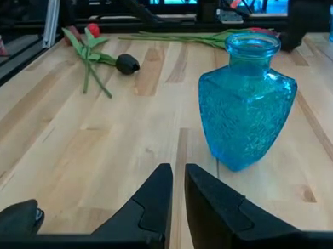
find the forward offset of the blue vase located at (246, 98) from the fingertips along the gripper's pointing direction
Roughly 4.9 inches
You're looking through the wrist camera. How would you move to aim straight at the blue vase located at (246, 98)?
2.5 inches to the right; 0.0 inches up
